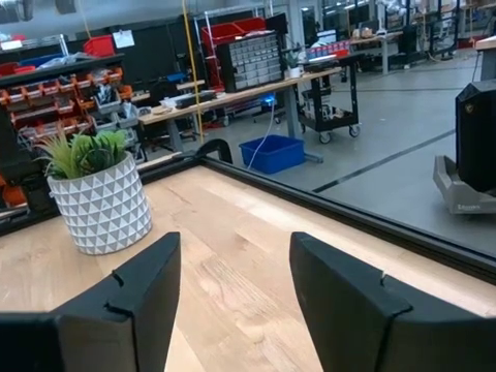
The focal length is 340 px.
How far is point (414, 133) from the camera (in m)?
2.91
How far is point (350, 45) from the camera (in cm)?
297.8
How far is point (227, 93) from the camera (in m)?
2.57
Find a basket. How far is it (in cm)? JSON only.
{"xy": [279, 155], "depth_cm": 278.6}
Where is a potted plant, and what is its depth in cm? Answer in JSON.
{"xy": [93, 180], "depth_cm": 45.5}
